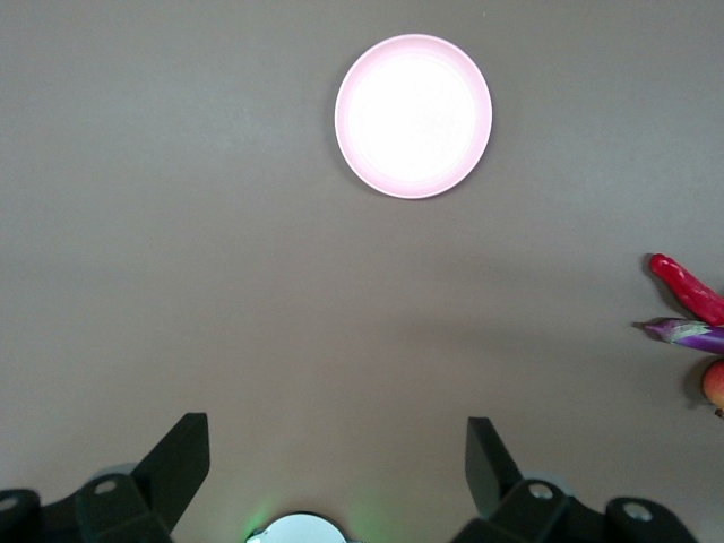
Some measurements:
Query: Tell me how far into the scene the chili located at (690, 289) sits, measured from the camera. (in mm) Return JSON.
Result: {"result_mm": 587}
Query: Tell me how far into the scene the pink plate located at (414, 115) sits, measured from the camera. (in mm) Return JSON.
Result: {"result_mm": 572}
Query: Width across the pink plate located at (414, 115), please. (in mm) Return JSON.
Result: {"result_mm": 201}
